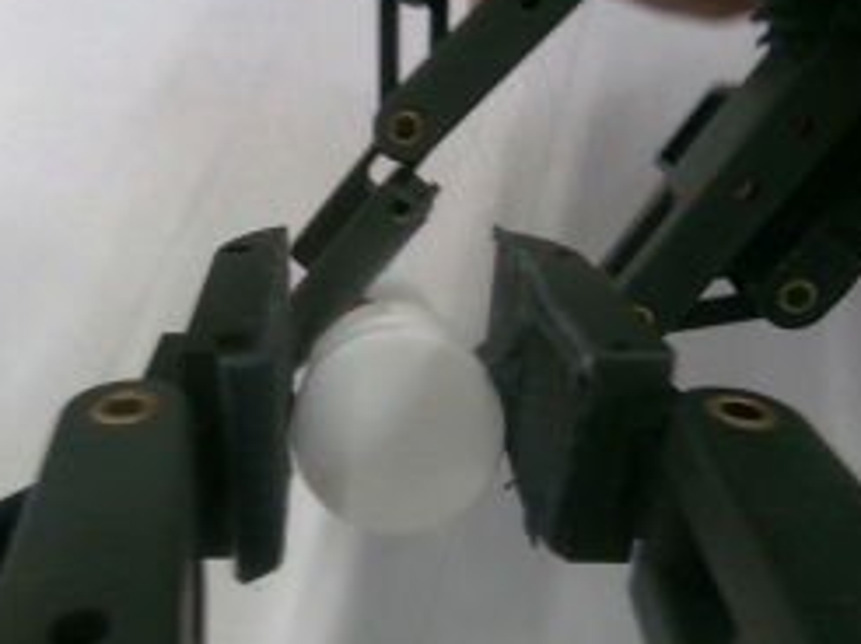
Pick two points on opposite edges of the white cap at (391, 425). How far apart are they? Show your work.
Real span ~ 2.2 cm
Edge pixels: (323, 500), (463, 348)
Span in the image = sqrt((463 - 323)**2 + (500 - 348)**2) = 207 px
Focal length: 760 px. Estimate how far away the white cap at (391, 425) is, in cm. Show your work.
Depth = focal length * real span / span in the image = 760 * 2.2 / 207 = 8.1 cm
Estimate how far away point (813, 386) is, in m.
0.203
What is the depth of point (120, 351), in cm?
19.3
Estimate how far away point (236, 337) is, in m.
0.075
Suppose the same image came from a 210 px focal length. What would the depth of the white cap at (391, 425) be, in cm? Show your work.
Depth = focal length * real span / span in the image = 210 * 2.2 / 207 = 2.2 cm
